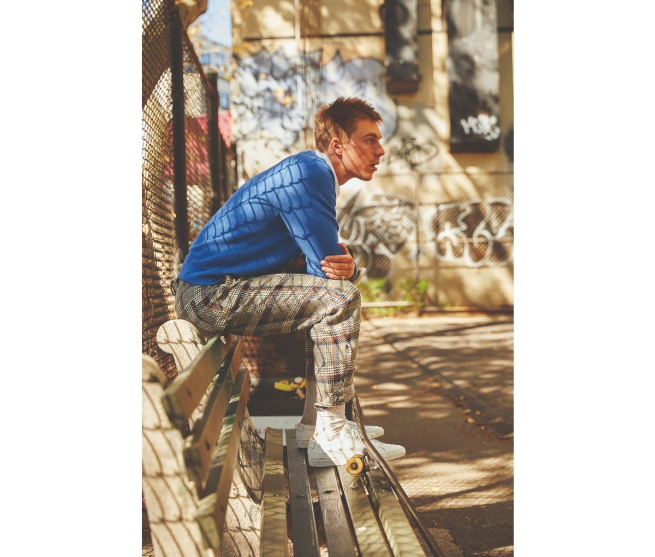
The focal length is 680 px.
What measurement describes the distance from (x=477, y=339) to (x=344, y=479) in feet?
28.0

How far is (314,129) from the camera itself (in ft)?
9.46

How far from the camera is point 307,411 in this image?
2.91 meters

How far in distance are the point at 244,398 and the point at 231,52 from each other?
13805mm

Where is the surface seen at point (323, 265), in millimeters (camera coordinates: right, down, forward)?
(-13, -49, 2496)

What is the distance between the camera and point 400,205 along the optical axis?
14.6m

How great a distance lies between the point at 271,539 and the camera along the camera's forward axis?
171cm

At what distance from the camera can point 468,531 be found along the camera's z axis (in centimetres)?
318

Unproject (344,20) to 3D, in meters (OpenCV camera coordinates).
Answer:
(0.38, -5.66, 14.91)

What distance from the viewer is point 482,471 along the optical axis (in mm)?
4102

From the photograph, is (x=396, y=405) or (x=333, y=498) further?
(x=396, y=405)

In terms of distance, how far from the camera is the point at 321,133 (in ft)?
9.18

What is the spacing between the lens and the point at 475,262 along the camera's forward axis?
1484 centimetres

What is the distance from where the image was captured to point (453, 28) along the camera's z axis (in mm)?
14609

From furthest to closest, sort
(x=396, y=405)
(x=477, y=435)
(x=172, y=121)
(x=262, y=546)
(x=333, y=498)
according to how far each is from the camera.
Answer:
(x=396, y=405) > (x=477, y=435) > (x=172, y=121) > (x=333, y=498) > (x=262, y=546)

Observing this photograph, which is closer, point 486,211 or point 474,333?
point 474,333

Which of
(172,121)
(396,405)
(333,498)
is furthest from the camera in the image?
(396,405)

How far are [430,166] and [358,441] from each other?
12729mm

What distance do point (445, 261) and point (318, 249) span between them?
1258 centimetres

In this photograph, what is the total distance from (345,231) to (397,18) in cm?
464

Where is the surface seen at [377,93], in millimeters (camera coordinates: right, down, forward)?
(1081, -4012, 14750)

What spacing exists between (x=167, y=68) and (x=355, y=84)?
11689 millimetres

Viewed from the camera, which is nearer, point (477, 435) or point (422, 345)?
point (477, 435)
